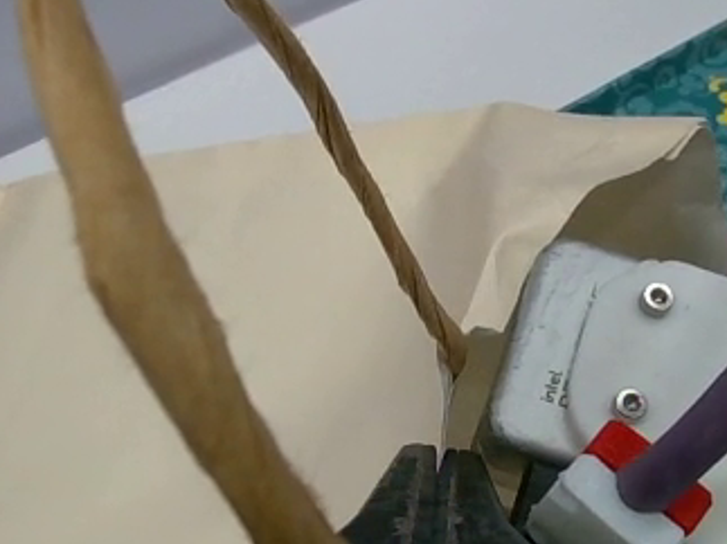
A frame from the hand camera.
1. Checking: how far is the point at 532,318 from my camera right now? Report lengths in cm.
14.2
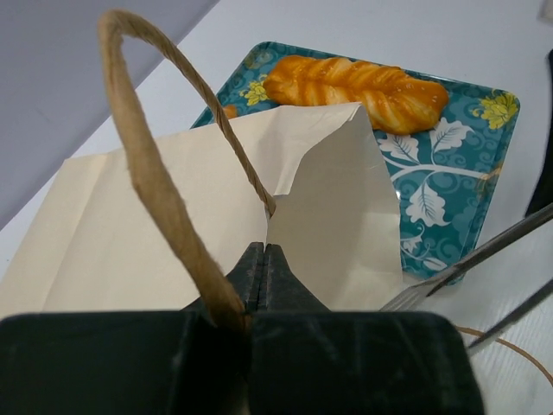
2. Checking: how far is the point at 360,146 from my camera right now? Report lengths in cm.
21.1
